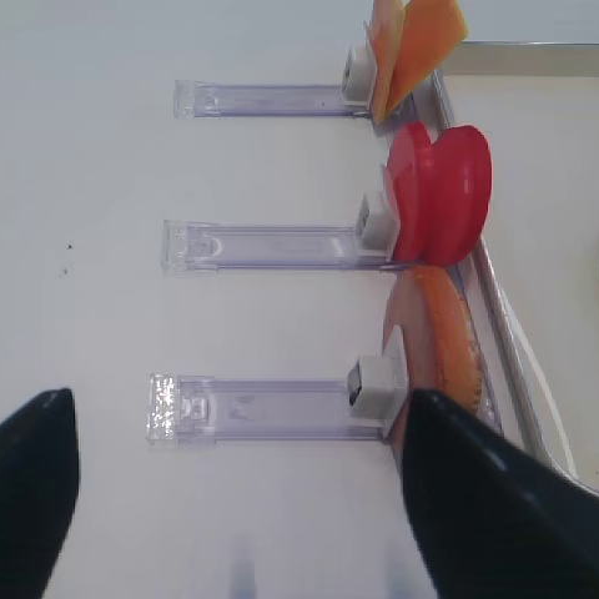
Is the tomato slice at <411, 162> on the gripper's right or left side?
right

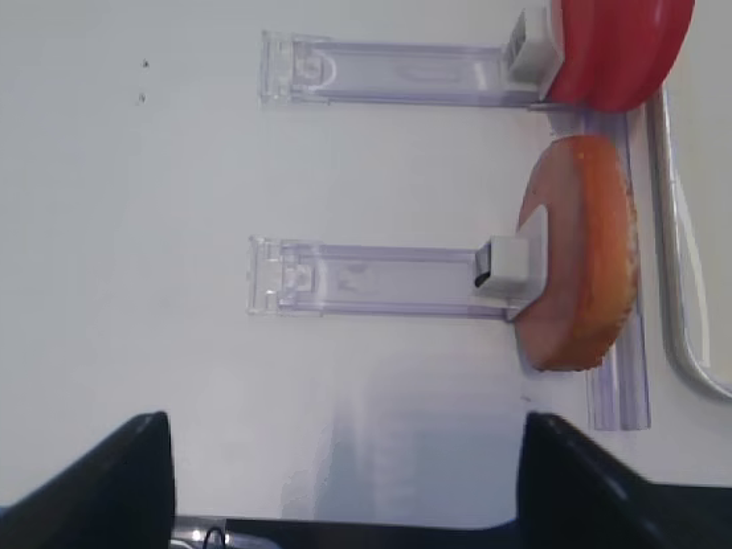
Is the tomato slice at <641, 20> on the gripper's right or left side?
right

